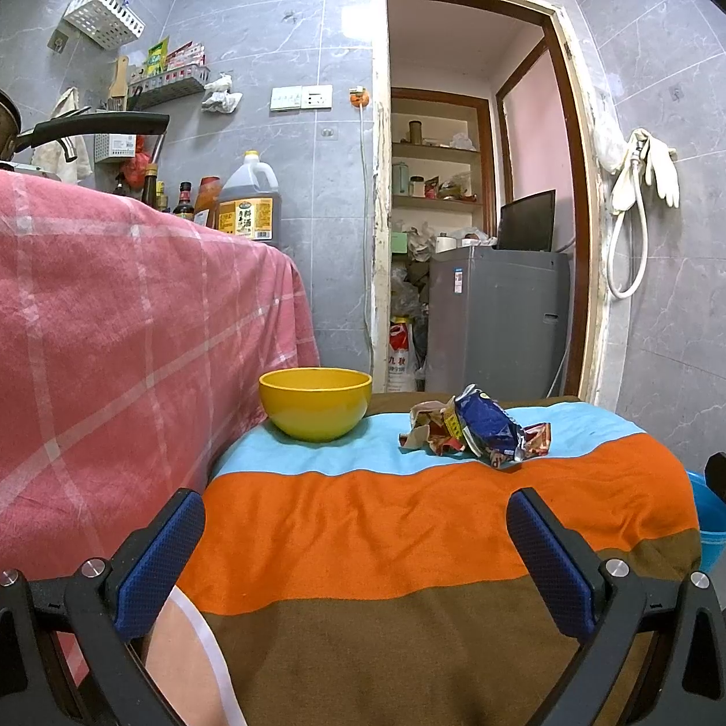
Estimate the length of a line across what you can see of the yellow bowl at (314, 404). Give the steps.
True size ≈ 11.9 cm
Edge pixels: (262, 404), (367, 404)
Size in the image = 367 - 262 = 105 px
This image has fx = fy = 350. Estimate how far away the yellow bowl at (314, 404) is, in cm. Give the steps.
Distance from the camera = focal length * true size / size in the image = 350 * 11.9 / 105 = 39.7 cm
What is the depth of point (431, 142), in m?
1.830
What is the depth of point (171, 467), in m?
0.247
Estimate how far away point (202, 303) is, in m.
0.292
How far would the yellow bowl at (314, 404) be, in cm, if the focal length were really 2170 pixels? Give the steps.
Distance from the camera = focal length * true size / size in the image = 2170 * 11.9 / 105 = 245.9 cm
